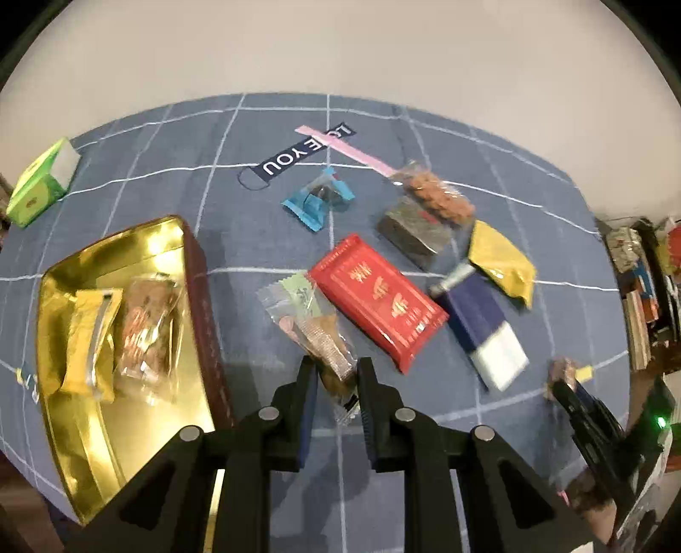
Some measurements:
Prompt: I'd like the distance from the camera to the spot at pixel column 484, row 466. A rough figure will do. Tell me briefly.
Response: Roughly 2 inches from the viewpoint.

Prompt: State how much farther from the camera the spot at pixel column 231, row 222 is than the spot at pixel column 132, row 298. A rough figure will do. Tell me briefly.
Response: Around 2 inches, I think.

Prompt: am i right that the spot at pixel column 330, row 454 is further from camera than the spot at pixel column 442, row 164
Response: No.

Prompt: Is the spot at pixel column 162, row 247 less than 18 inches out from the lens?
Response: Yes.

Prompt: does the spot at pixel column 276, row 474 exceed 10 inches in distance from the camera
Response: No.

